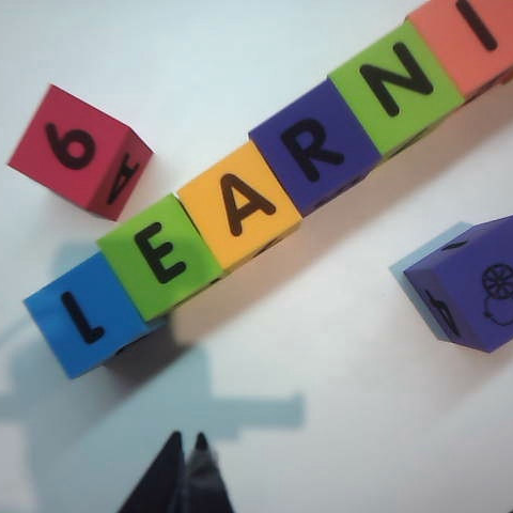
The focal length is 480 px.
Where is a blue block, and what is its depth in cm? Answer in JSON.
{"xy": [83, 312], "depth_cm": 25.8}
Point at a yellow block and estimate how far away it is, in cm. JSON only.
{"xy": [238, 205], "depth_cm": 25.2}
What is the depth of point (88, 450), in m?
0.308
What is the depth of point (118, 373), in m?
0.308
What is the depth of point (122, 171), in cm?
27.9
